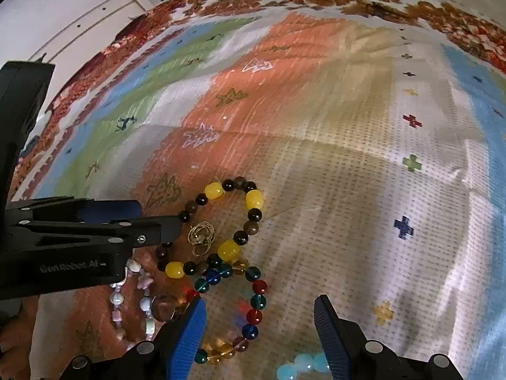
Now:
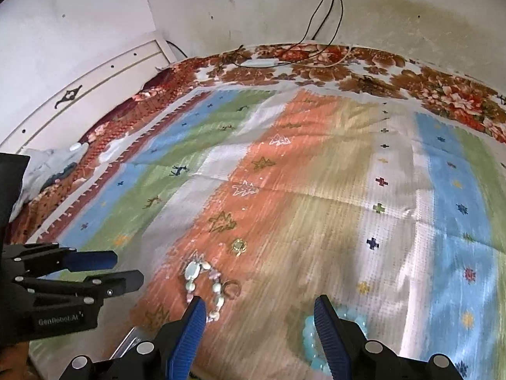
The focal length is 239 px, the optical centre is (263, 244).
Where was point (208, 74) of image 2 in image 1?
[185, 12]
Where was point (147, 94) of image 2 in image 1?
[117, 45]
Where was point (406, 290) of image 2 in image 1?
[450, 316]
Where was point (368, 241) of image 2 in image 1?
[397, 223]
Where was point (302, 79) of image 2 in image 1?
[294, 4]
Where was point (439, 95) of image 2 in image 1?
[465, 33]
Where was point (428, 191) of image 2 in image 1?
[480, 143]
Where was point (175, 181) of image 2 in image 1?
[119, 138]
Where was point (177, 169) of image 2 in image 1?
[124, 122]
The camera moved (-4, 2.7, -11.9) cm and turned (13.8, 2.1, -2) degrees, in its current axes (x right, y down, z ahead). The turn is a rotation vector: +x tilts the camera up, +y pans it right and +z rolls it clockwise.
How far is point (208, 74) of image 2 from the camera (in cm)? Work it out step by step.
In image 1: (185, 12)
Lens distortion: too large to triangulate
Depth by eye ≈ 75.7 cm
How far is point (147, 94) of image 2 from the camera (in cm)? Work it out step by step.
In image 1: (117, 45)
Lens distortion: too large to triangulate
Depth by eye ≈ 74.4 cm
